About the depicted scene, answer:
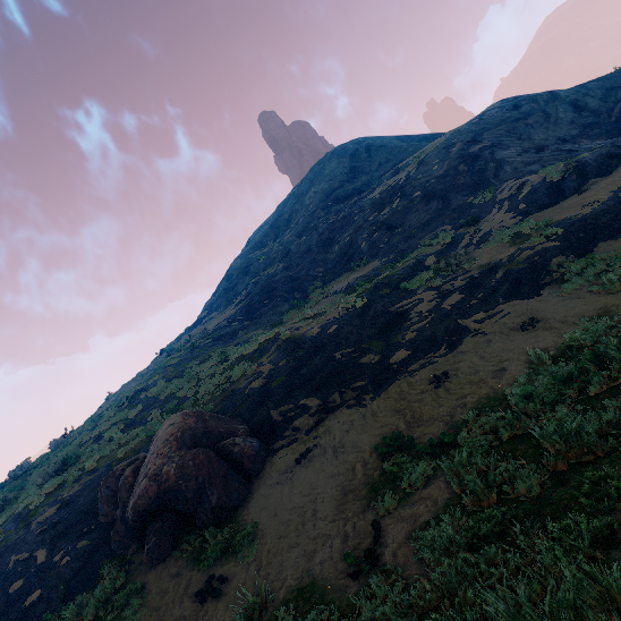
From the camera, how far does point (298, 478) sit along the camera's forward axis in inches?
351

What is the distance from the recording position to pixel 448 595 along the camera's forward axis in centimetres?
360

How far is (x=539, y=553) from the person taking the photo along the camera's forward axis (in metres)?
3.54

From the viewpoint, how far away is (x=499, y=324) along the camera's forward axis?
1077cm

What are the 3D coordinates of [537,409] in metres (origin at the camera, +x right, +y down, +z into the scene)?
(3.66, 1.59, 6.11)

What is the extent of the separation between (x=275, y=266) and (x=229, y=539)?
25530mm

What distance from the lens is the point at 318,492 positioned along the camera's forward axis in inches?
315

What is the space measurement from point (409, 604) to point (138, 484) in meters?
8.59

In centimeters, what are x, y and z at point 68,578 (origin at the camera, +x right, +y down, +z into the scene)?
(-669, 736, 993)

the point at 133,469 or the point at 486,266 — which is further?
the point at 486,266

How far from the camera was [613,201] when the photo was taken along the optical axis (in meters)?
12.4

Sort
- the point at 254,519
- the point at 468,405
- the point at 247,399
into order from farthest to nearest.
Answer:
the point at 247,399
the point at 254,519
the point at 468,405

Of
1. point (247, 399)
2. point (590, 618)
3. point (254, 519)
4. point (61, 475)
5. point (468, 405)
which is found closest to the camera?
point (590, 618)

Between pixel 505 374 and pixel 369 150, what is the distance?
1500 inches

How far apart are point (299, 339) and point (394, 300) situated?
4213mm

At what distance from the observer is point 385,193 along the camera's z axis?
27.8 m

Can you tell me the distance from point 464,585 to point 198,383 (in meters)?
15.9

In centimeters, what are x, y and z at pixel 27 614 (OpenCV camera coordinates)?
(-752, 805, 954)

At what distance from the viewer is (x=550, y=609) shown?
94.1 inches

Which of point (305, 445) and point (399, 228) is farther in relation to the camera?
point (399, 228)

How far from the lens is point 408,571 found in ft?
15.1

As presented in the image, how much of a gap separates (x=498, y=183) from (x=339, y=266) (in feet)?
34.4
